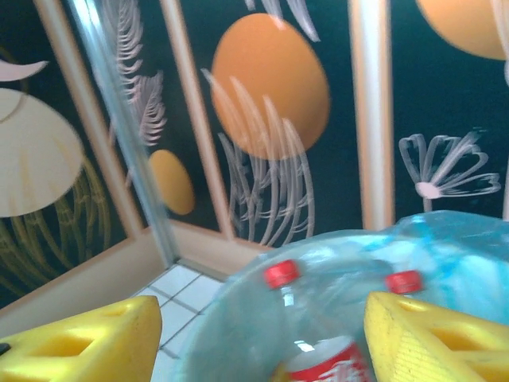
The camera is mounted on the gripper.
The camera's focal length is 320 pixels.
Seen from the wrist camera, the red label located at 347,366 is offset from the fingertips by 0.069 m right.
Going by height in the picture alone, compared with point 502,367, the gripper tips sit higher.
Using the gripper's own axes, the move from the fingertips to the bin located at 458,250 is 0.167 m right, 0.084 m down and 0.143 m forward.
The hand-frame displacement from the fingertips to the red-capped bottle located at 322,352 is 0.050 m right, 0.145 m down and 0.094 m forward.
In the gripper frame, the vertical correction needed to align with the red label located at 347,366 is 0.152 m down.
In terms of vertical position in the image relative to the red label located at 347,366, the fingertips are further up.
